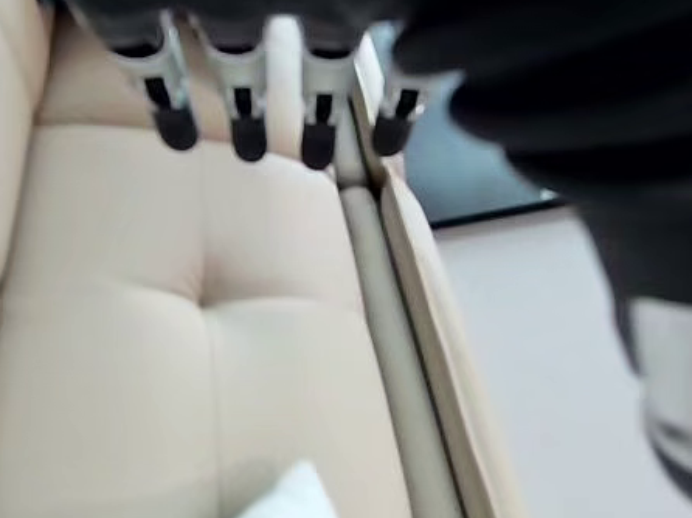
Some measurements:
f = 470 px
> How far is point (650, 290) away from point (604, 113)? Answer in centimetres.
~5.4cm
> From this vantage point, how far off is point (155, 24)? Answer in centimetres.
~10.7cm
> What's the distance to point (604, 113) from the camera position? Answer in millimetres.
~69mm
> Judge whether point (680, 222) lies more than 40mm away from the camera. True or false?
true
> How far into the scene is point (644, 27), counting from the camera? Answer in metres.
~0.060m
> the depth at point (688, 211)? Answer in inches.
~3.2in
